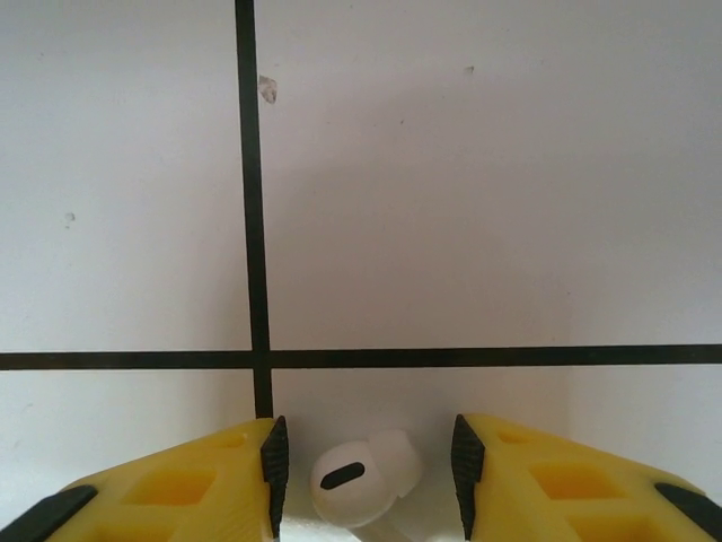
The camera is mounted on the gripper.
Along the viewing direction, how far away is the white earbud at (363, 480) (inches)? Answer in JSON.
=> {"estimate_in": 3}
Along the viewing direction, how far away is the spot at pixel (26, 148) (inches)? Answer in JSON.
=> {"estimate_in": 4}
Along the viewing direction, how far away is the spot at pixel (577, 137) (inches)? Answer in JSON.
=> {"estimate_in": 3}
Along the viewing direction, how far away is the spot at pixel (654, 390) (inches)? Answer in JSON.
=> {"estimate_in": 4}
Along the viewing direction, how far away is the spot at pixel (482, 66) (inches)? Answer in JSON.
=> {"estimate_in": 3}
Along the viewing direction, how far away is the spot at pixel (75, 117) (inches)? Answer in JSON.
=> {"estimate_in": 4}
